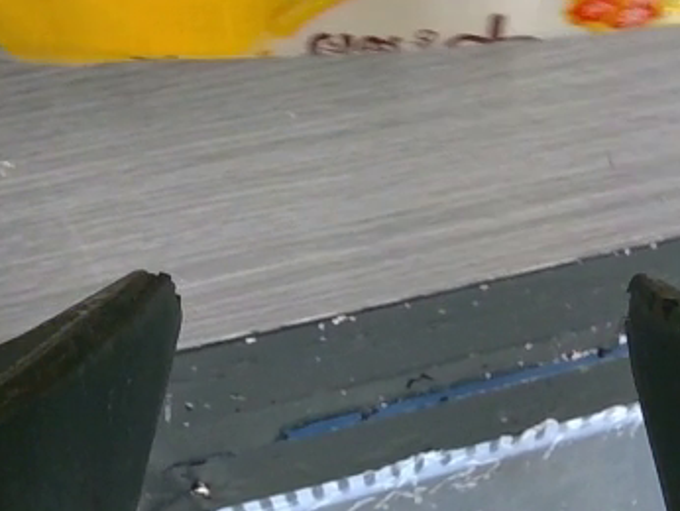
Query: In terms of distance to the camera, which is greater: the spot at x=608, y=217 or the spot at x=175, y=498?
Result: the spot at x=175, y=498
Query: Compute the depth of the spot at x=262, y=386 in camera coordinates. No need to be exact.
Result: roughly 0.27 meters
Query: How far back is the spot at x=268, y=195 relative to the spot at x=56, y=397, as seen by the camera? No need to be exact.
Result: roughly 0.10 meters
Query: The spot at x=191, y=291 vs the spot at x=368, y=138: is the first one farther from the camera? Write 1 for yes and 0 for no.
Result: 1
